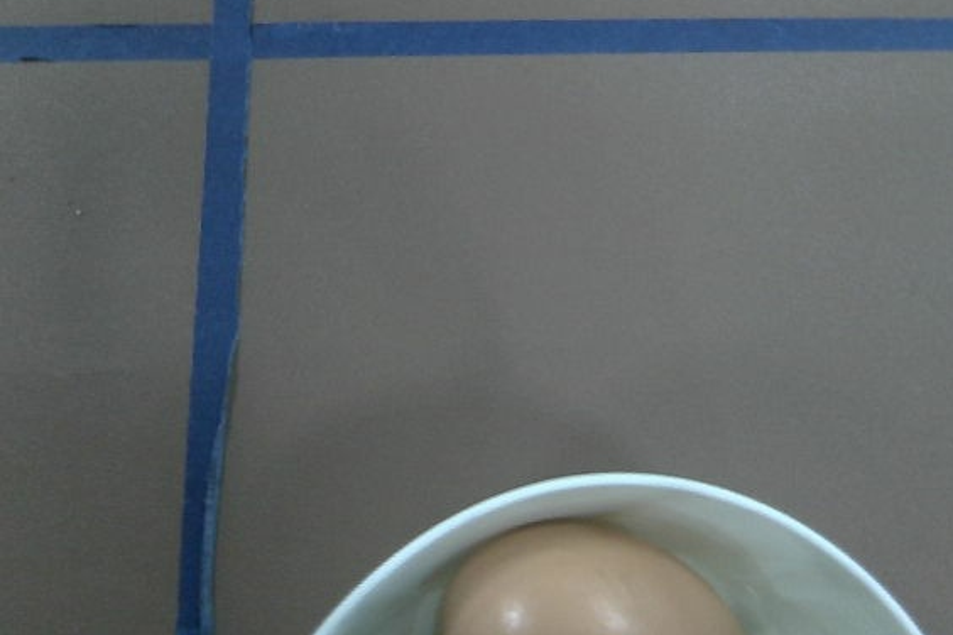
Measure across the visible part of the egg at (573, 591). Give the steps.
Physical size ≈ 5.1 cm
Edge pixels: (446, 591), (713, 591)
Apparent size = 713 - 446 = 267 px
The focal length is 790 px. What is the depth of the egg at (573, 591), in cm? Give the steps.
Distance from the camera = focal length · physical size / apparent size = 790 · 5.1 / 267 = 15.1 cm
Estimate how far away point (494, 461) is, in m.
0.18
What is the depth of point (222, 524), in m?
0.17
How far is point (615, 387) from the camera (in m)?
0.18
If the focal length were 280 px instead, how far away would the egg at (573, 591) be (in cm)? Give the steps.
Distance from the camera = focal length · physical size / apparent size = 280 · 5.1 / 267 = 5.3 cm
